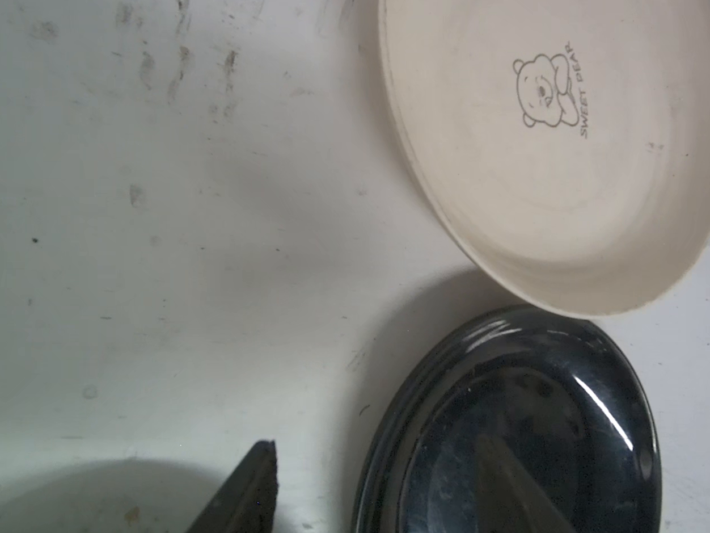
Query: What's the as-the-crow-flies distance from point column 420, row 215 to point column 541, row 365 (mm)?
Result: 80 mm
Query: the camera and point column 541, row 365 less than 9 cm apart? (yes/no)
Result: no
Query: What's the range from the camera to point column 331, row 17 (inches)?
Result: 5.7 in
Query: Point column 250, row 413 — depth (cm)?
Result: 13.8 cm
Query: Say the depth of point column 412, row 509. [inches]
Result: 5.9 in
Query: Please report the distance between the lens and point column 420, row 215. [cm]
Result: 15.7 cm
